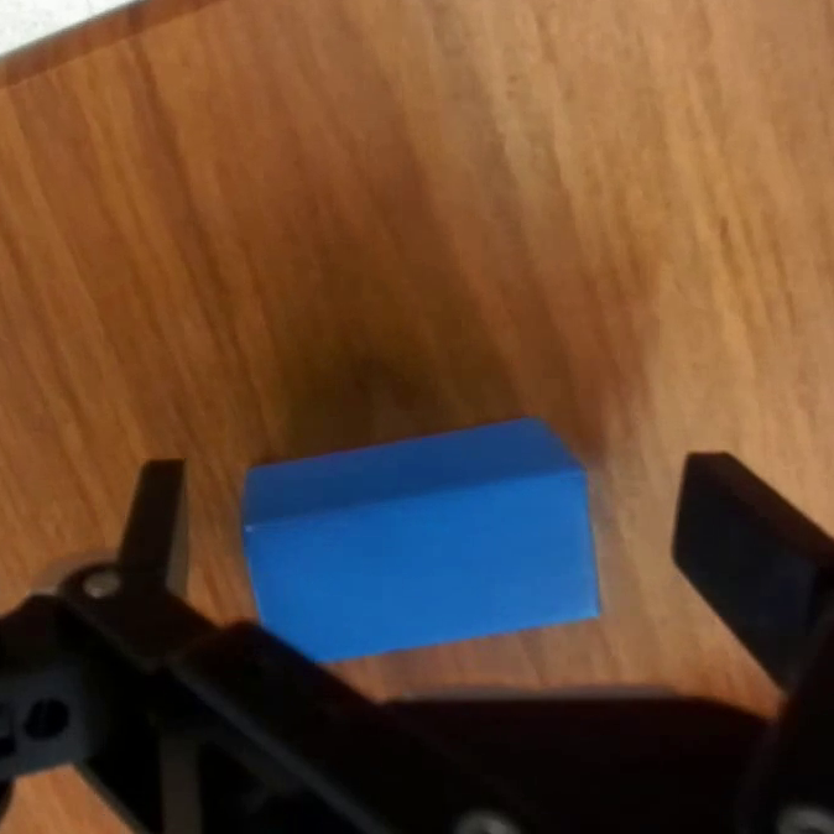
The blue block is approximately 1.4 inches in width.
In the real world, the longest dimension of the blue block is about 2.3 inches.
